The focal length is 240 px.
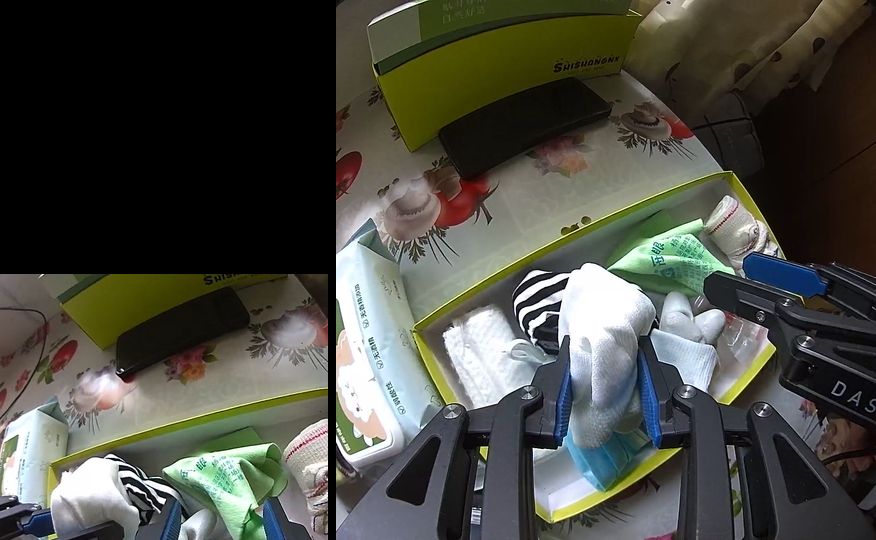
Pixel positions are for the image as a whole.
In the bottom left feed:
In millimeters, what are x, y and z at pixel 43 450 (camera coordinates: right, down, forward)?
(-134, 41, 237)

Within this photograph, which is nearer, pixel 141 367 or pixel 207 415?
pixel 207 415

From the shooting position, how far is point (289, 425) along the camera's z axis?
0.546ft

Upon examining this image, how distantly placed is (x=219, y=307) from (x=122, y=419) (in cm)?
16.5

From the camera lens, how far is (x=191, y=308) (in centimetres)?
27.7

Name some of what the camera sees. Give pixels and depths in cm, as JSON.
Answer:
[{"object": "smooth green microfibre cloth", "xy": [232, 477], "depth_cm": 13.7}]

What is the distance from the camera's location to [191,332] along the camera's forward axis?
25.6 cm

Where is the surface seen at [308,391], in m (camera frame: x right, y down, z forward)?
(0.097, -0.013, 0.142)

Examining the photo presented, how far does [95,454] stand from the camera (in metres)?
0.21

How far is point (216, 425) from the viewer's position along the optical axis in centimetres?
17.8

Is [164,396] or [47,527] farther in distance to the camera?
[164,396]

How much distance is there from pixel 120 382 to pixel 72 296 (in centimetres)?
12.5

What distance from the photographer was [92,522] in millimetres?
131

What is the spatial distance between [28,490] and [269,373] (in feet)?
0.85

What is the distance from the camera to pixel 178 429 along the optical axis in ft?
0.60

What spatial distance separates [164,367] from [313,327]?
164 millimetres

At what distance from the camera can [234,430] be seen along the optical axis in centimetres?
18.3

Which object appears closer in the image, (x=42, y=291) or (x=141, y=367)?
(x=141, y=367)
